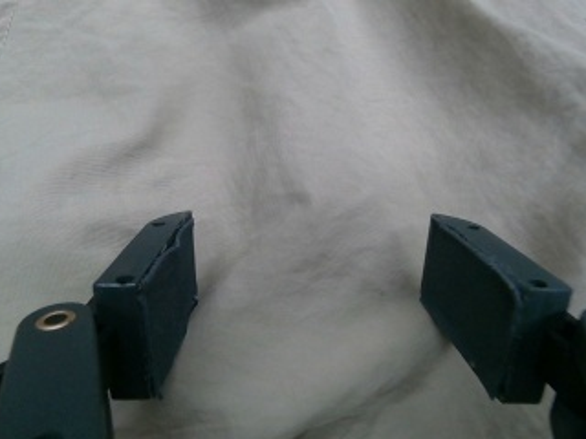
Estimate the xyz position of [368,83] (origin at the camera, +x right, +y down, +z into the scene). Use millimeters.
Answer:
(29, -52, 153)

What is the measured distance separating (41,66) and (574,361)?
18.5 centimetres

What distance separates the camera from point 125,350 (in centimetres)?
6.8

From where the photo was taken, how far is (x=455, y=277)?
87 mm

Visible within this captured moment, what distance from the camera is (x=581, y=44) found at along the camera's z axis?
0.163m

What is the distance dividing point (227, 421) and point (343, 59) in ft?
0.435

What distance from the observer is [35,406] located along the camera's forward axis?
0.047 metres

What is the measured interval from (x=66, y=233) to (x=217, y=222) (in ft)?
0.133

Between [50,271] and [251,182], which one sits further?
[251,182]

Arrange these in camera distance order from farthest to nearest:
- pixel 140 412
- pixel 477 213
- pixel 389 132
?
pixel 389 132 > pixel 477 213 > pixel 140 412

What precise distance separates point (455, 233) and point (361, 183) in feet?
0.119

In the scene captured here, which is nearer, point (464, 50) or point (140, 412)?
point (140, 412)

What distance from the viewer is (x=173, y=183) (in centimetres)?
12.1

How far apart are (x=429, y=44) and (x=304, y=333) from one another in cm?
12.9

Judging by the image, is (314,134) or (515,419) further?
(314,134)

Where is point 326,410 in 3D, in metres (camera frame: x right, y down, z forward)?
(0.008, 0.043, 0.090)

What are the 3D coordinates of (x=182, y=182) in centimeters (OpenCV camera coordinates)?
(-3.4, -1.2, 12.2)

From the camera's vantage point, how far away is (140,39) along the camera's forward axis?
0.519 ft

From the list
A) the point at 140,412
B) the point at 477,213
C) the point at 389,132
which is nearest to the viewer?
the point at 140,412

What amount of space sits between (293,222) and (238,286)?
24 mm

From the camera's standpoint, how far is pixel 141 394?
0.229 feet

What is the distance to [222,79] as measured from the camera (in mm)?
153

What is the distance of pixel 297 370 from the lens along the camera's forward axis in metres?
0.093
